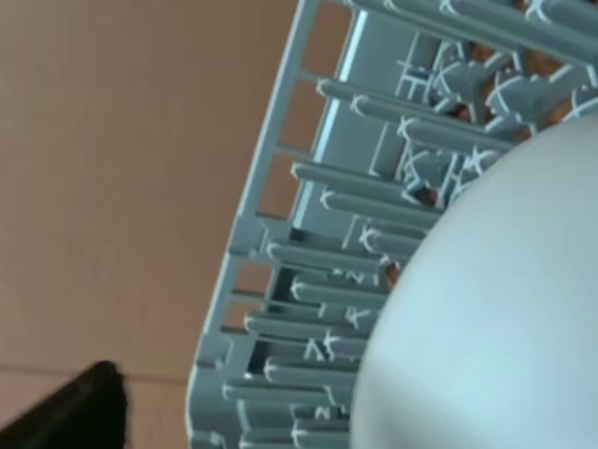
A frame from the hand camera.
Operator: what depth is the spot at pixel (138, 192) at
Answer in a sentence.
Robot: In this image, the depth of the spot at pixel (138, 192) is roughly 18.8 inches.
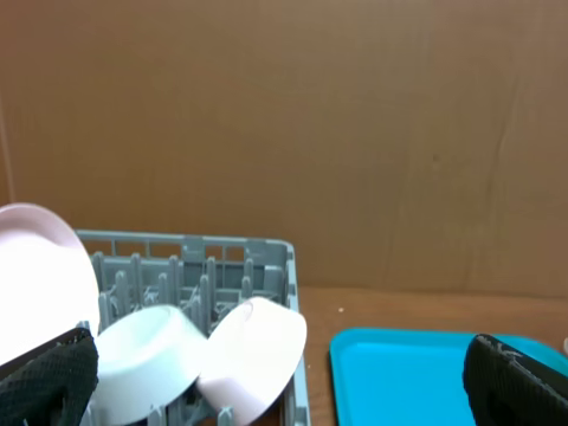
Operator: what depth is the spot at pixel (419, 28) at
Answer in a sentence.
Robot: In this image, the depth of the spot at pixel (419, 28) is roughly 21.3 inches.
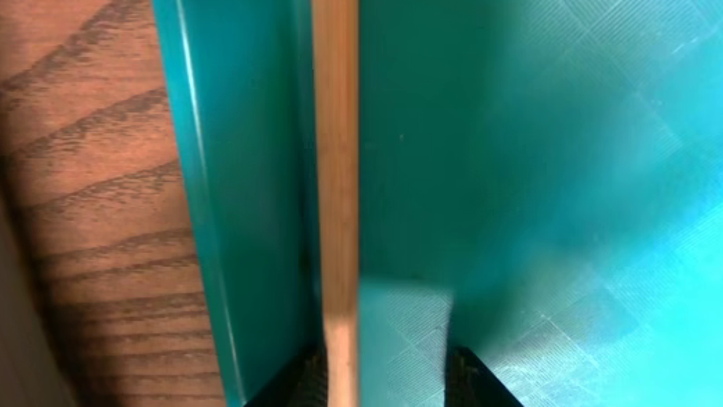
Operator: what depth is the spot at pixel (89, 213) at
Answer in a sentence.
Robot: In this image, the depth of the spot at pixel (89, 213) is roughly 4.0 inches.
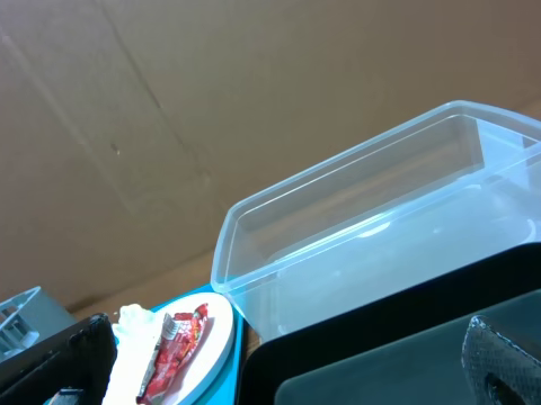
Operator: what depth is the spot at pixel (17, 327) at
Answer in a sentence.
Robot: In this image, the depth of the spot at pixel (17, 327) is roughly 21.9 inches.
